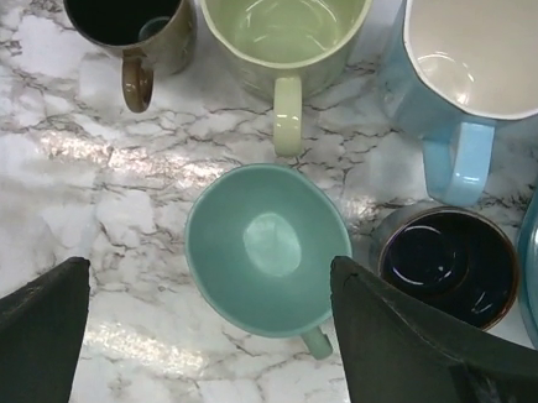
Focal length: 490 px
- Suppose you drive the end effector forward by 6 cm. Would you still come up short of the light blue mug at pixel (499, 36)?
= Yes
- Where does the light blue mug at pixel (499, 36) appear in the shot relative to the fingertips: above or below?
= Above
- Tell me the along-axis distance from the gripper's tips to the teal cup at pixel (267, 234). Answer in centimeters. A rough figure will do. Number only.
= 11
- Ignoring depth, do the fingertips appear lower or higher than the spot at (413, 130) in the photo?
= Lower
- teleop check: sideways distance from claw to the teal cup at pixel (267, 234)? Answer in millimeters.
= right 33
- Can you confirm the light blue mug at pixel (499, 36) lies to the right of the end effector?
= Yes
